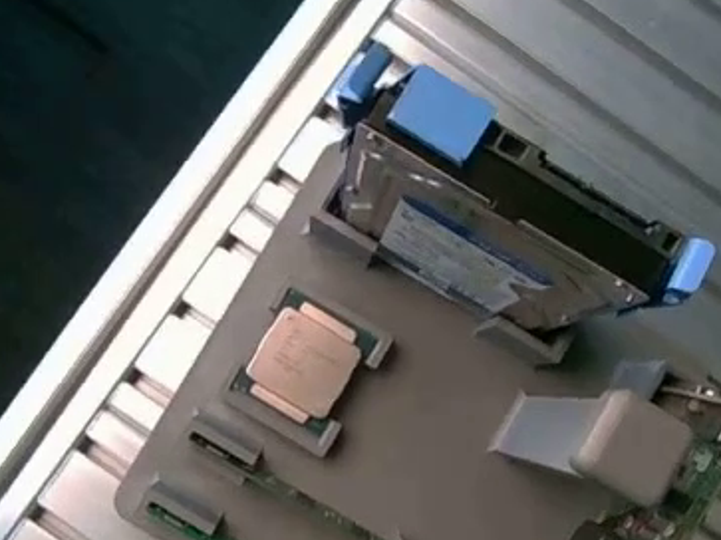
Determine whether the square processor socket @ (306, 360) is wider than 0.02 m.
Yes
